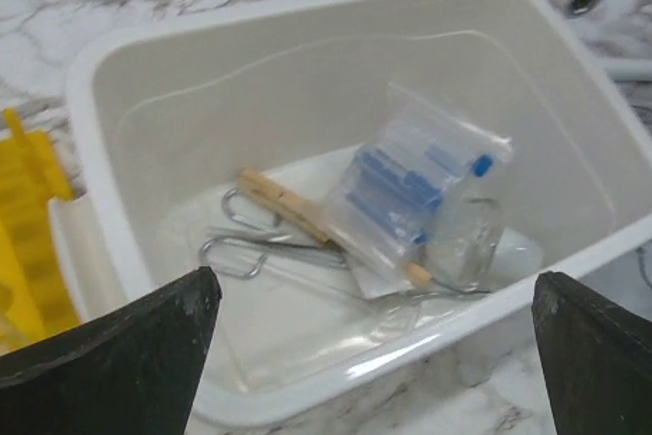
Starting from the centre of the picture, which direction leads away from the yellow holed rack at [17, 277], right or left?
right

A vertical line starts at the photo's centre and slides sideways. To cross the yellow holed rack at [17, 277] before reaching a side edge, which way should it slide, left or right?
left

